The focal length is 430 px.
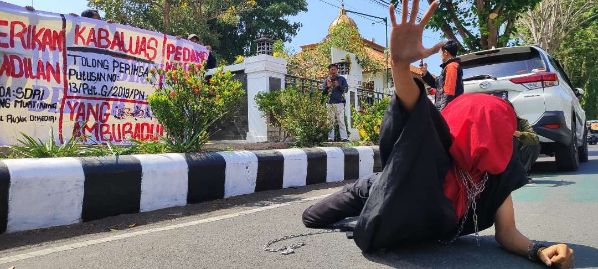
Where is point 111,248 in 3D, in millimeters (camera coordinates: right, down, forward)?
(-1080, 659, 2502)

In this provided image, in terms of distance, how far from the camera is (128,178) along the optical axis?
338cm

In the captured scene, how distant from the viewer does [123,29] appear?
5836mm

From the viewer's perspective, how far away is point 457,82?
14.9 ft

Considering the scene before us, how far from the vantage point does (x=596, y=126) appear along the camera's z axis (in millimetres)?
20328

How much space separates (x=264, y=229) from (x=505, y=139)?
1.63 metres

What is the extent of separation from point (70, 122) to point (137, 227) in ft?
8.91

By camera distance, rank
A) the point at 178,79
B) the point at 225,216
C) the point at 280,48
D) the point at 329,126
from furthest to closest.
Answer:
the point at 280,48, the point at 329,126, the point at 178,79, the point at 225,216

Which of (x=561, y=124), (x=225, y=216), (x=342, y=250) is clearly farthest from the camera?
(x=561, y=124)

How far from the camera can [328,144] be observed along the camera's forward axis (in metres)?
6.91

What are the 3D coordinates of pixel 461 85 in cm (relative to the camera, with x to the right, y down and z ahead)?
(173, -52, 462)

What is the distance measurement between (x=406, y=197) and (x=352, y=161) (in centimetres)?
411

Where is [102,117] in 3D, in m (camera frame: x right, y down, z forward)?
(-2.46, -0.21, 5.45)

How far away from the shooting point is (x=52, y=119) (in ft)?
16.3

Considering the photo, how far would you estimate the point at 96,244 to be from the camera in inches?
102

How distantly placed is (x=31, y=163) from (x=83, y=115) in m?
2.48

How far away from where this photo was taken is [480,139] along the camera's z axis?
6.60 ft

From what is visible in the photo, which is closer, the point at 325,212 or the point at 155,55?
the point at 325,212

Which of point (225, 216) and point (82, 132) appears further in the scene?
point (82, 132)

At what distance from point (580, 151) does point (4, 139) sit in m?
8.74

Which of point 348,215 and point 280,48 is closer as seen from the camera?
point 348,215

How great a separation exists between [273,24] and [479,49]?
700 inches

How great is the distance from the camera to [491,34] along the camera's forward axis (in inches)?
452
